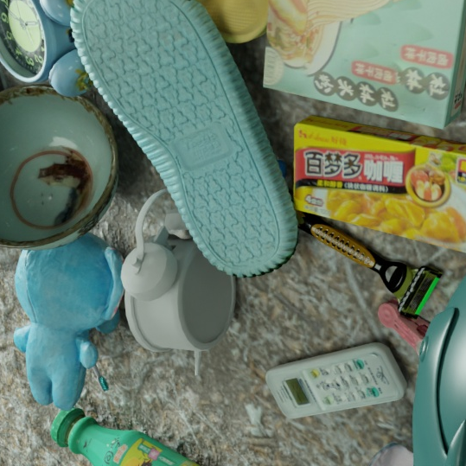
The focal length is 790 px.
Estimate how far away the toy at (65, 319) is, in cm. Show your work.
Opposite edges: (70, 242), (70, 409)
Actual size across the line of sight ≈ 16.9 cm
Apparent size = 409 - 242 = 167 px
Depth = focal length * actual size / apparent size = 790 * 16.9 / 167 = 79.9 cm
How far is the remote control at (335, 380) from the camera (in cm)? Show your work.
Opposite edges: (274, 397), (399, 368)
Actual size across the line of sight ≈ 11.2 cm
Apparent size = sqrt((399 - 274)^2 + (397 - 368)^2) = 128 px
Depth = focal length * actual size / apparent size = 790 * 11.2 / 128 = 69.1 cm
